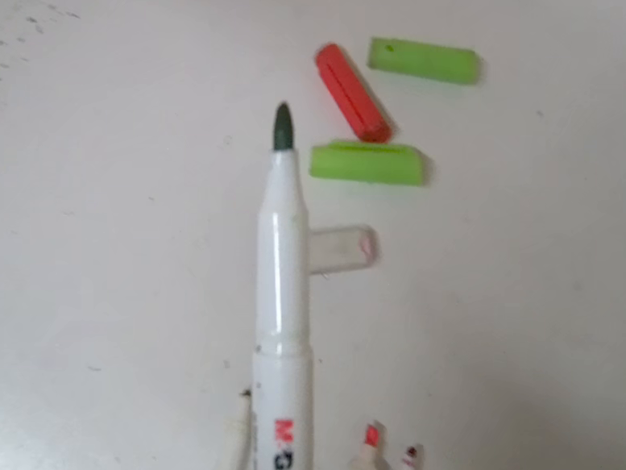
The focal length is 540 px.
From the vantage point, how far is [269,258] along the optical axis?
0.086 meters

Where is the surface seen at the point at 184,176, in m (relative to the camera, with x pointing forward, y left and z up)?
(0.213, 0.052, 0.021)

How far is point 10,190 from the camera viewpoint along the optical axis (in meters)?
0.208

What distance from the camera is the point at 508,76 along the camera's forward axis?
23.3cm

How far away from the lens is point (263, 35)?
9.17 inches

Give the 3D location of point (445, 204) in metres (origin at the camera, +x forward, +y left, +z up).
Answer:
(0.215, -0.050, 0.010)

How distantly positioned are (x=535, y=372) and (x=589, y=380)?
19 mm

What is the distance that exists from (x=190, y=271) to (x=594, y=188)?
0.158 m

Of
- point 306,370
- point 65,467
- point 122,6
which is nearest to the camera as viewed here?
point 306,370

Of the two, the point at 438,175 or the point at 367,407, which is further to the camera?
the point at 438,175

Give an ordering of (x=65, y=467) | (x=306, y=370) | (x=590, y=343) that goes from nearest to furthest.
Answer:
(x=306, y=370)
(x=65, y=467)
(x=590, y=343)

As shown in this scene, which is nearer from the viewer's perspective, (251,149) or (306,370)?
(306,370)

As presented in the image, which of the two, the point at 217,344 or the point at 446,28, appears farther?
the point at 446,28

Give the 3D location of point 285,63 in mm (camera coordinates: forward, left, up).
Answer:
(230, 12, 65)

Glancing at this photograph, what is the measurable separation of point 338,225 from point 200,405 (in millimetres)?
81

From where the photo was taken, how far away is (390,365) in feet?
0.643

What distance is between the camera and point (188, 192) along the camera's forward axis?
0.211m

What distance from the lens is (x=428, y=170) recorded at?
0.219 metres

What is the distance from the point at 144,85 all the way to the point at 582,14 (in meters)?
0.184

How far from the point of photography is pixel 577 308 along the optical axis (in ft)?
0.676

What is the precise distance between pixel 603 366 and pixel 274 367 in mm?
161

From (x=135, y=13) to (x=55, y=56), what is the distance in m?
0.038

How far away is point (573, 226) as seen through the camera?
0.706 feet
